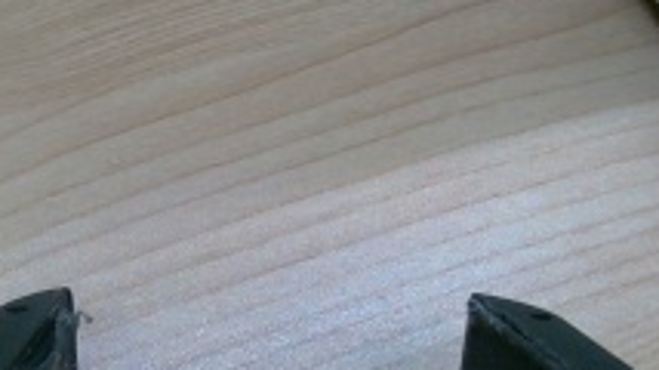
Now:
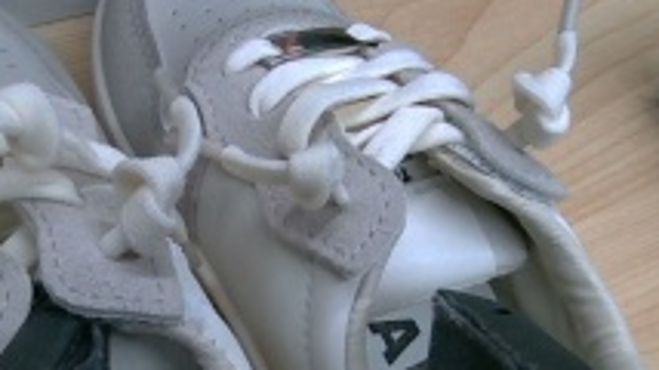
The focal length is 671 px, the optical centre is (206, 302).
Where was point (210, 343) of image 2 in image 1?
out of view
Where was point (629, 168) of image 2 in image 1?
out of view
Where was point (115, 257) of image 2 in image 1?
out of view
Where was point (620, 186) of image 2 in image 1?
out of view
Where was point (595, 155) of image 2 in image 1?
out of view
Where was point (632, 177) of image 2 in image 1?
out of view
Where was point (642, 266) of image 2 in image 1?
out of view
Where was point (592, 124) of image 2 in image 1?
out of view
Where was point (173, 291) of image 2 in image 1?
out of view
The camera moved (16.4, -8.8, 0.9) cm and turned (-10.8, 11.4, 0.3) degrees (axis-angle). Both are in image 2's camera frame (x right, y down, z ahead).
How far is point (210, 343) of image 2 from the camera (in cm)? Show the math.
In image 1: out of view, so can't triangulate
Depth by eye ≈ 8.8 cm
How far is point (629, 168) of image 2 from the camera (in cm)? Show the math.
In image 1: out of view, so can't triangulate
Depth by eye ≈ 20.5 cm
